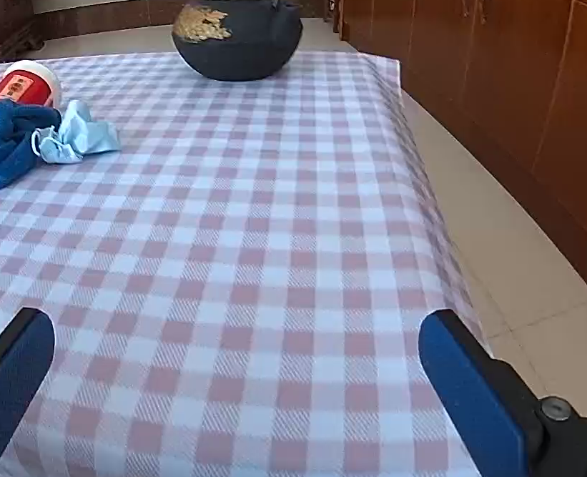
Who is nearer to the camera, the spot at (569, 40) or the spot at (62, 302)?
spot at (62, 302)
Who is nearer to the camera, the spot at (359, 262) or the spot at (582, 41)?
spot at (359, 262)
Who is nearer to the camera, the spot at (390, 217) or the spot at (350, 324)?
spot at (350, 324)
